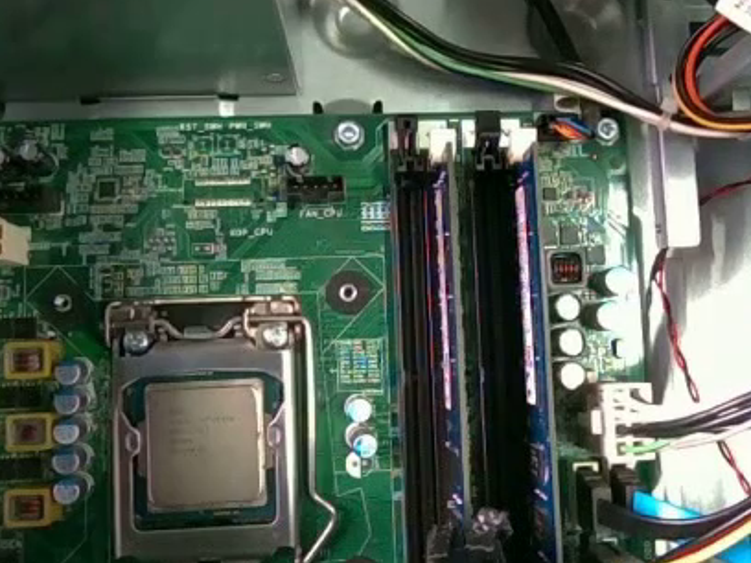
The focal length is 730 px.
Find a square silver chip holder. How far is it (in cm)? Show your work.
Pixel: (203, 448)
Edges: (115, 448), (315, 438)
Span in the image = sqrt((315 - 115)^2 + (448 - 438)^2) = 200 px
Actual span ≈ 5.0 cm
Distance from the camera = focal length * actual span / span in the image = 730 * 5.0 / 200 = 18.2 cm
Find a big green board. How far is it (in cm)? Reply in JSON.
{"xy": [199, 192], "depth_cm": 19.8}
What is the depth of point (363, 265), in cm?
19.9
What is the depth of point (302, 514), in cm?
18.9
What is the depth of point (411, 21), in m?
0.196
